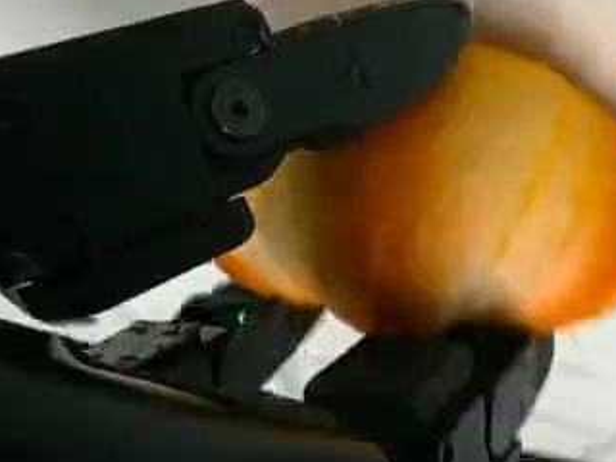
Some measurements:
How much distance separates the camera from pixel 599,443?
Roughly 37.0 centimetres from the viewpoint.
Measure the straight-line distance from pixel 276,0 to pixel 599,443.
Close to 31.4 centimetres.
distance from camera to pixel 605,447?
Its depth is about 37.6 centimetres.
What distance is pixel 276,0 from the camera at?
14.4 centimetres from the camera.
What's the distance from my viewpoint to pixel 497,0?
Maybe 12.5 centimetres.
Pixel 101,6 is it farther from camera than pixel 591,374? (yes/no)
No.
